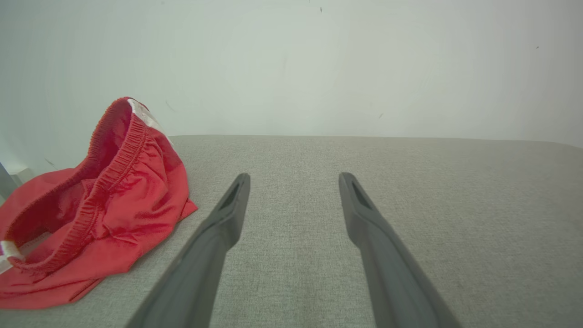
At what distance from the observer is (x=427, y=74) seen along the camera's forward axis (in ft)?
1.815

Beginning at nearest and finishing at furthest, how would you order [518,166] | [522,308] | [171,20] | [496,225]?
[522,308]
[496,225]
[518,166]
[171,20]

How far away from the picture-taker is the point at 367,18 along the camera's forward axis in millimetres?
495

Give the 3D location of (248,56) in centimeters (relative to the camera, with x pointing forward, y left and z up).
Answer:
(53.4, 10.2, 29.0)

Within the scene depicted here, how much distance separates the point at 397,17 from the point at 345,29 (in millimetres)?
122

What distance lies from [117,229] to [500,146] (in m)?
0.642

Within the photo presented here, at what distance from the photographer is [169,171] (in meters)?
0.286

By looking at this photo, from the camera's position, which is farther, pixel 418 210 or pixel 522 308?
pixel 418 210

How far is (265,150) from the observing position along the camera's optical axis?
0.390 meters

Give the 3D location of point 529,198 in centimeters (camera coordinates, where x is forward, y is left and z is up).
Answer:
(27.6, -32.1, -3.2)

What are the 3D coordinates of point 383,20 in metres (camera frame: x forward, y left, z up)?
(0.497, -0.217, 0.358)

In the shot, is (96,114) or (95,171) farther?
(96,114)

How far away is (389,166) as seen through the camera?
0.339 metres

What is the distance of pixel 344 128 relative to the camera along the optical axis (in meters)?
0.626

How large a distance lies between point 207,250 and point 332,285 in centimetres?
15.3

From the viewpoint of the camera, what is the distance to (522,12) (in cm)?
48.0

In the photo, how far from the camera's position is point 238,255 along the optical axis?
0.695ft

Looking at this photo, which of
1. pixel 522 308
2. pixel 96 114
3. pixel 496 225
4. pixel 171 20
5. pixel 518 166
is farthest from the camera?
pixel 96 114

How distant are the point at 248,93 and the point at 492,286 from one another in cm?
58.1

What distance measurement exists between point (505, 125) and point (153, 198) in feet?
2.924

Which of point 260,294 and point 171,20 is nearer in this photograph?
point 260,294

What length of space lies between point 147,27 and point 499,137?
1010 millimetres

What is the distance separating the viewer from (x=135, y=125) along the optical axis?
231mm
